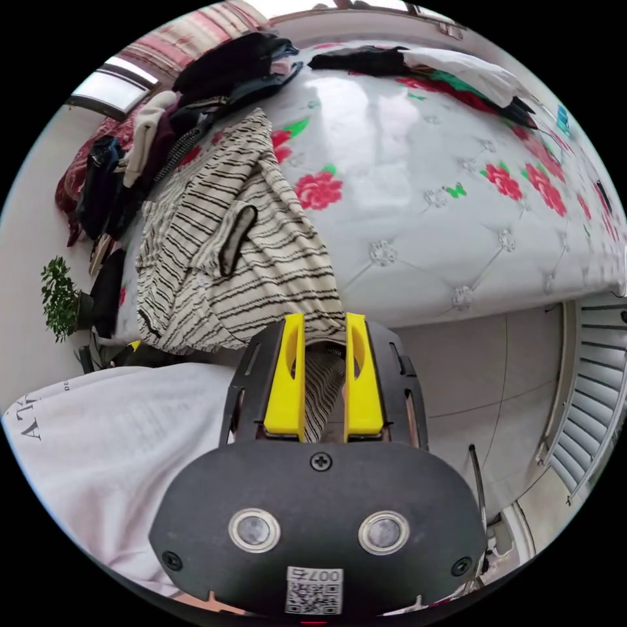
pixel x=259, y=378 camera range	76 millimetres
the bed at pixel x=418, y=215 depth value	185 millimetres
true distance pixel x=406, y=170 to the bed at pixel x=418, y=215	82 millimetres
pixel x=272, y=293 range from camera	233 millimetres
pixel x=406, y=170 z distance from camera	188 millimetres
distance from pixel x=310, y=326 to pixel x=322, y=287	51 millimetres
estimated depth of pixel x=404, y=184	189 millimetres
